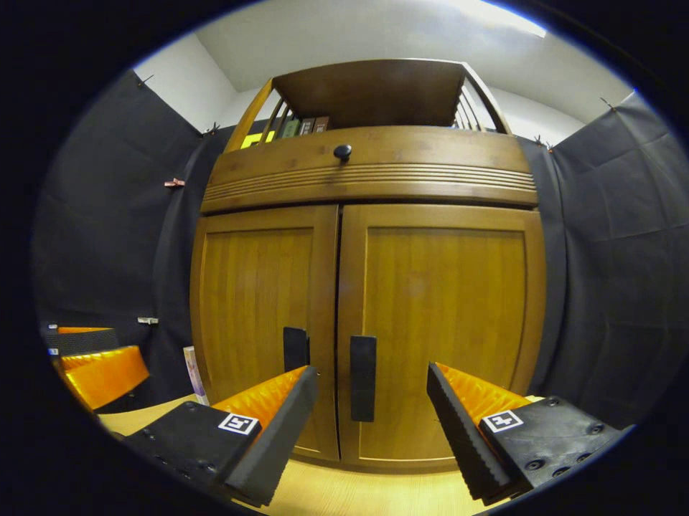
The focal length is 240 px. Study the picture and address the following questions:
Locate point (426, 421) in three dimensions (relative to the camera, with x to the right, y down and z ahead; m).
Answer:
(0.107, 0.261, 0.228)

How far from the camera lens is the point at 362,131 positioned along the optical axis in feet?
1.036

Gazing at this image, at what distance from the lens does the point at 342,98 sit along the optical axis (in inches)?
23.13

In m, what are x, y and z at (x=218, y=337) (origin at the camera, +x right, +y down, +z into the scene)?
(-0.212, 0.144, 0.318)

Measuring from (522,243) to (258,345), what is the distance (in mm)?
400

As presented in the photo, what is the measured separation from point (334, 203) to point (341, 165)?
67 millimetres

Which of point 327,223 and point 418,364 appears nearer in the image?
point 418,364

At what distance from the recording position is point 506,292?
8.95 inches

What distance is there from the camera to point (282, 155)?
34.0cm

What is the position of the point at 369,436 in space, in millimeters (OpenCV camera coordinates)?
(27, 304, 245)

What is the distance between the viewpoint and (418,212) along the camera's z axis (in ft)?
0.881

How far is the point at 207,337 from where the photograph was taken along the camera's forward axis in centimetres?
32.2

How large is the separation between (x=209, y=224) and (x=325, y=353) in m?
0.301

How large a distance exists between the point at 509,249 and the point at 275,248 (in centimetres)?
31.1

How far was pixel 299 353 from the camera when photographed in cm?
25.8

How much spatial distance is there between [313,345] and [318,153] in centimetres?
31.9

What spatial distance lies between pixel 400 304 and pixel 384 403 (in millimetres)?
161

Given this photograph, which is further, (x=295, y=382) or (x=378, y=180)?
(x=378, y=180)

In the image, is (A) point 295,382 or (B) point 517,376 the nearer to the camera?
(A) point 295,382

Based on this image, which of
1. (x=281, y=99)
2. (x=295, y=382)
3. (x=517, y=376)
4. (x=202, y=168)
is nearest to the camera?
(x=295, y=382)

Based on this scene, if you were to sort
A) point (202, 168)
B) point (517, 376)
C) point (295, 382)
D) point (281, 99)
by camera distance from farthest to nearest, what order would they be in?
1. point (202, 168)
2. point (281, 99)
3. point (517, 376)
4. point (295, 382)

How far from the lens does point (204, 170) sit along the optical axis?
2.941 feet

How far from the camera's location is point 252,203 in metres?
0.331
